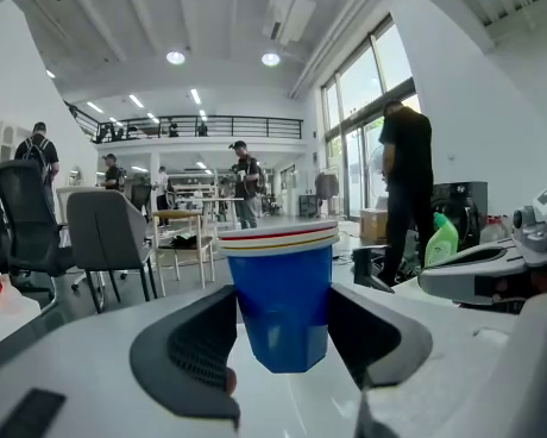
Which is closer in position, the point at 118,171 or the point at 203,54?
the point at 118,171

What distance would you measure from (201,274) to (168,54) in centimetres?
583.3

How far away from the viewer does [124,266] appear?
79.8 centimetres

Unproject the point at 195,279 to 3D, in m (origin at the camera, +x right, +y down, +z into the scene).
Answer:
(-0.731, 0.576, 1.623)

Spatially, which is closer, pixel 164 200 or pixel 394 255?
pixel 394 255

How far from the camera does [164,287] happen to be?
1412 mm

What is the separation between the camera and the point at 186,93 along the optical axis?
5034 millimetres

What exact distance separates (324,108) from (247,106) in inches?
104.31

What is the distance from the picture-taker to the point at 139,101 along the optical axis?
487.9cm

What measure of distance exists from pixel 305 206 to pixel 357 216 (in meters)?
2.04

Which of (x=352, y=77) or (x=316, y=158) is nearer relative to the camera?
(x=352, y=77)

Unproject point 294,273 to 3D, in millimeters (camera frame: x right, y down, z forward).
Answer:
(11, 30, 98)

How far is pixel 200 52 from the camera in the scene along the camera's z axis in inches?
165.08

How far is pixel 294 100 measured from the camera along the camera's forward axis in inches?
223.24

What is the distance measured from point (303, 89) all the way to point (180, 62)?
4.04 metres

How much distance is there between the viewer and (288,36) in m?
3.25

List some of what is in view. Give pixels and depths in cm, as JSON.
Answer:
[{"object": "blue paper cup", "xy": [282, 268], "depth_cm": 9.5}]

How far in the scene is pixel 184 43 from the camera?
3.78 meters
